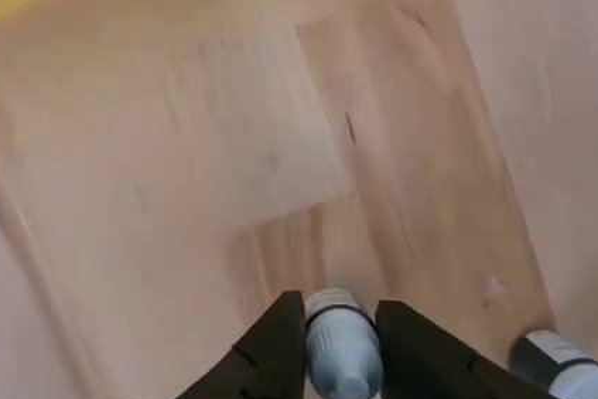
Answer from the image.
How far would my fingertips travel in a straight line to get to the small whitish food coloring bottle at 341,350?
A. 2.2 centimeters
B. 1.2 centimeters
A
